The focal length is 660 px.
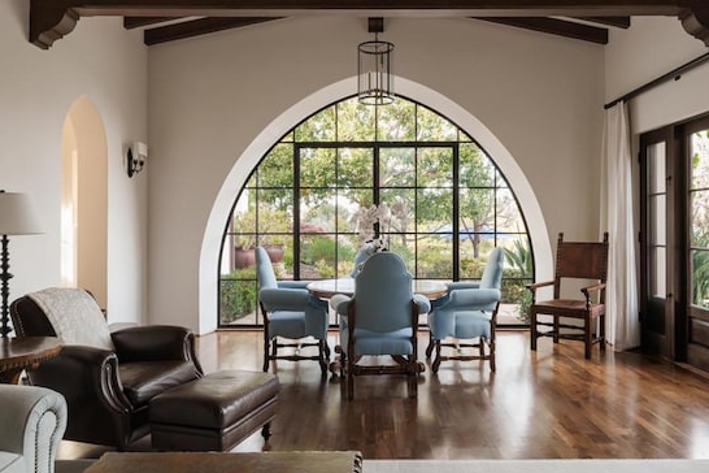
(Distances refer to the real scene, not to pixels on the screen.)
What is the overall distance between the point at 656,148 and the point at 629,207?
59 centimetres

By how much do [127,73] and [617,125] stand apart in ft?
15.8

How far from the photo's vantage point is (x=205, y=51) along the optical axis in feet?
23.0

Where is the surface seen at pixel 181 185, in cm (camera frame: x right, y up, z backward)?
(-185, 55, -703)

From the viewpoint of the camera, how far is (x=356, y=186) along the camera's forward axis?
7676mm

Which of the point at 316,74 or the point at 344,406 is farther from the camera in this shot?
the point at 316,74

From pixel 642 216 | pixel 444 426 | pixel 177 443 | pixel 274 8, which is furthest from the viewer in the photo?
pixel 642 216

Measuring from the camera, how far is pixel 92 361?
128 inches

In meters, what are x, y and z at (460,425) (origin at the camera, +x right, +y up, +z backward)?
(0.63, -1.12, -3.90)

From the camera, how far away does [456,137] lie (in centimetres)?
767

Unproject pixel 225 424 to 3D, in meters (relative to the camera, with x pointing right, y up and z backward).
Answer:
(-0.60, -0.87, -3.07)

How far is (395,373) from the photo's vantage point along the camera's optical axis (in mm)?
4633

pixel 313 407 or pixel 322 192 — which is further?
pixel 322 192

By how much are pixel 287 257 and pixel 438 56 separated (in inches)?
112

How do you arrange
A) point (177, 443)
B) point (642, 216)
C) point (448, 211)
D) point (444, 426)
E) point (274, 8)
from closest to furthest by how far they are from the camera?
1. point (177, 443)
2. point (444, 426)
3. point (274, 8)
4. point (642, 216)
5. point (448, 211)

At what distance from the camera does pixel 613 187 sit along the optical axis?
6.29 m

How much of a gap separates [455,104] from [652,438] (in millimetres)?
4248

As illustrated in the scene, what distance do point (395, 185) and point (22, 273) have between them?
4.24 m

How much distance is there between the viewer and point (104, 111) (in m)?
5.92

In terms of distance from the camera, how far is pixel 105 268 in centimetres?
598

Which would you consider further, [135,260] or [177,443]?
[135,260]

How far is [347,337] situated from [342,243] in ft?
9.76

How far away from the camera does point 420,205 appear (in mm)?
7653
